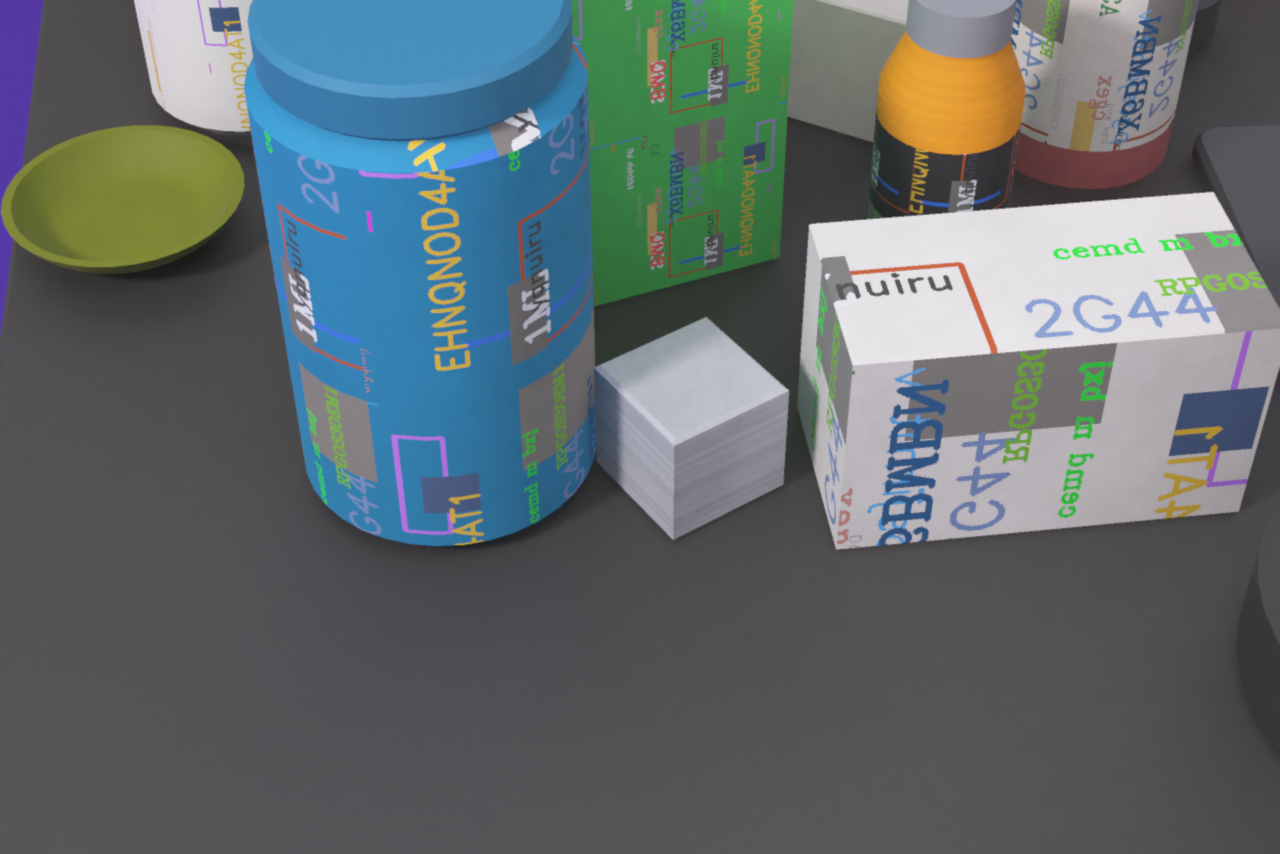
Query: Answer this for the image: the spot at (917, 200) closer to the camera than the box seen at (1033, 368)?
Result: nope
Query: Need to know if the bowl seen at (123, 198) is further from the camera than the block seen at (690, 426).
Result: yep
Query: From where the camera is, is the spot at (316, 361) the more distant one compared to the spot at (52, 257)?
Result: nope
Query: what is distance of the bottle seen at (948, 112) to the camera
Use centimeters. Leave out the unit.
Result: 56.5
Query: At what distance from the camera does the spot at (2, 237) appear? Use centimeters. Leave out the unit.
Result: 167.9
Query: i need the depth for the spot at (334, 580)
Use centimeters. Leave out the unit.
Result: 53.4
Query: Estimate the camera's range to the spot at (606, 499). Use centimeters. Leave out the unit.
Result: 55.6
